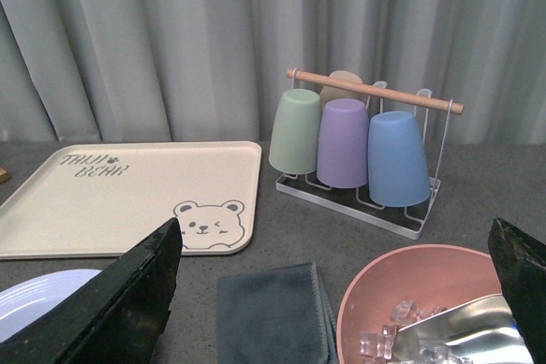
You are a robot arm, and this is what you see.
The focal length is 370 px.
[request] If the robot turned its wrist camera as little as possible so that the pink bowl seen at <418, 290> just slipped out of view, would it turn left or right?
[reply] Left.
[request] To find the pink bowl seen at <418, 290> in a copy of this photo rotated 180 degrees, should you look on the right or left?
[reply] Left.
